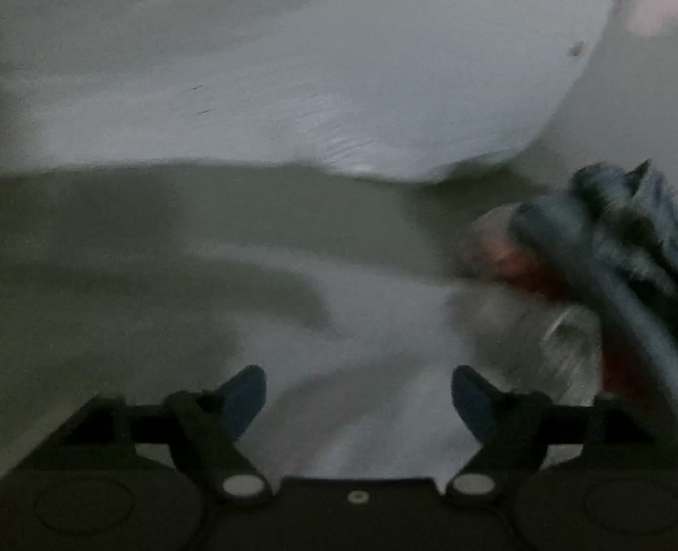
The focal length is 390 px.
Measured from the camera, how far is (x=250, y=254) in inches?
11.48

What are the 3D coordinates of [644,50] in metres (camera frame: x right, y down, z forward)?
(0.386, -0.292, 0.321)

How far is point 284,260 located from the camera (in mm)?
297

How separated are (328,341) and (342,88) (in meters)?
0.218

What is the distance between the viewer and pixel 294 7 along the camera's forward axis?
0.247 m

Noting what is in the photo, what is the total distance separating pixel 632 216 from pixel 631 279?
5.3 cm

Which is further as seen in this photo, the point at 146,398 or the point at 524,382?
the point at 524,382

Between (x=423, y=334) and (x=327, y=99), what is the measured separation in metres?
0.216

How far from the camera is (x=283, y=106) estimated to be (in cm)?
31.6

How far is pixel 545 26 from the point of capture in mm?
299

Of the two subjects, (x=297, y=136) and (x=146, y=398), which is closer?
(x=146, y=398)

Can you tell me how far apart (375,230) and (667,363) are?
0.901 ft

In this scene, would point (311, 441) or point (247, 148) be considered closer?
point (311, 441)

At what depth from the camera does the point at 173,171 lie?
0.329 meters

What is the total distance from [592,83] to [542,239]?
1.024 feet

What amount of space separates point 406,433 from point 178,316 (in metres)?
0.160

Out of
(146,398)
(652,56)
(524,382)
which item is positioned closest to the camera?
(146,398)

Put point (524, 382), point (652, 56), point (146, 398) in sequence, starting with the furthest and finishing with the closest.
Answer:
point (652, 56) → point (524, 382) → point (146, 398)

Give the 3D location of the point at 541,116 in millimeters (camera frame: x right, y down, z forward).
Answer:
(248, -199, 409)

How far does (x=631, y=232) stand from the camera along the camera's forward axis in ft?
0.795

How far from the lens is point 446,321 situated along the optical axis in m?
0.295

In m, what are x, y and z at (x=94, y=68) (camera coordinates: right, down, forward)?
(-0.191, -0.158, 0.227)

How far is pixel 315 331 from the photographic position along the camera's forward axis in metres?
0.258
